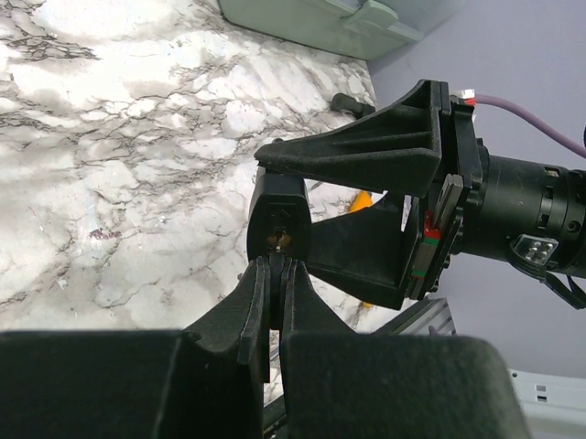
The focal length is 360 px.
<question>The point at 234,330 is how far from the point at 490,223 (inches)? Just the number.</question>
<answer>5.9</answer>
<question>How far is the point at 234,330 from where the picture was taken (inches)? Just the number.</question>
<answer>3.0</answer>
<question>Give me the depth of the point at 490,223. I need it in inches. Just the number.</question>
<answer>7.0</answer>
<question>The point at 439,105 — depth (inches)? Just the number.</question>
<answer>7.2</answer>
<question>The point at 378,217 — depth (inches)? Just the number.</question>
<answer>9.1</answer>
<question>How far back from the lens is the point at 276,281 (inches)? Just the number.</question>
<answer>5.0</answer>
